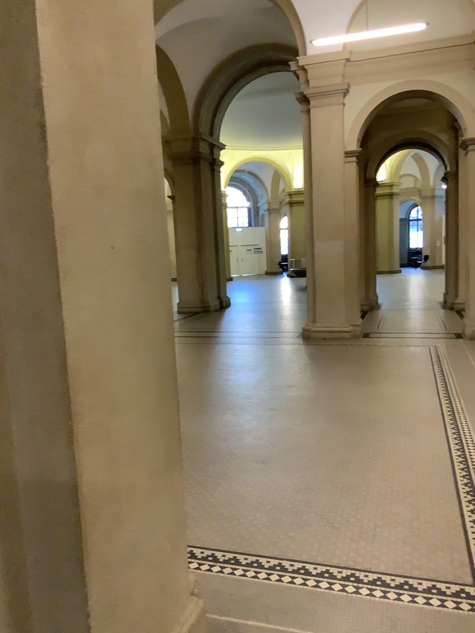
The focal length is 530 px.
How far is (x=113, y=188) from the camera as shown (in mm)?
1576

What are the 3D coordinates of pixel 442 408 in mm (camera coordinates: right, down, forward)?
(1922, 917, 4895)

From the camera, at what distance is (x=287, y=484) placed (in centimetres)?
358

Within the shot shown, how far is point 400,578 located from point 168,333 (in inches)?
66.8

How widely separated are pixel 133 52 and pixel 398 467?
3203mm

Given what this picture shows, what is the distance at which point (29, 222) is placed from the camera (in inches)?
52.9

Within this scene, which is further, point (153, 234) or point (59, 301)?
point (153, 234)

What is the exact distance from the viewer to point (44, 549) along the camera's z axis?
1.45 m

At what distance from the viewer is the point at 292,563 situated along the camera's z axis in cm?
269

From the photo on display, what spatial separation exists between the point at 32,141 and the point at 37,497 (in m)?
0.94

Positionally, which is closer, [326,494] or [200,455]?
[326,494]

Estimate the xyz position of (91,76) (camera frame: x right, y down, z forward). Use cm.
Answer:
(-40, -65, 147)

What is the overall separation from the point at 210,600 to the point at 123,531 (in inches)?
43.6

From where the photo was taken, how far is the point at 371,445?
4.18 meters

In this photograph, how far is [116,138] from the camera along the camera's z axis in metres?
1.59

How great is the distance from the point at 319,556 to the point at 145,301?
1793mm

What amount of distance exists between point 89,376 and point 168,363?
509mm

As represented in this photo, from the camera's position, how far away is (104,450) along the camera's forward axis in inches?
59.8

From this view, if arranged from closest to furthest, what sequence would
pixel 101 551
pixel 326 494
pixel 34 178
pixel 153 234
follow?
pixel 34 178 → pixel 101 551 → pixel 153 234 → pixel 326 494

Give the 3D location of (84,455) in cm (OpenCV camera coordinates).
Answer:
(-41, 39, 142)

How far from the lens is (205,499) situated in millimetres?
3410

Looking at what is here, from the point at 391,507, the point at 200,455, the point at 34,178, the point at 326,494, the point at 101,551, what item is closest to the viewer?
the point at 34,178
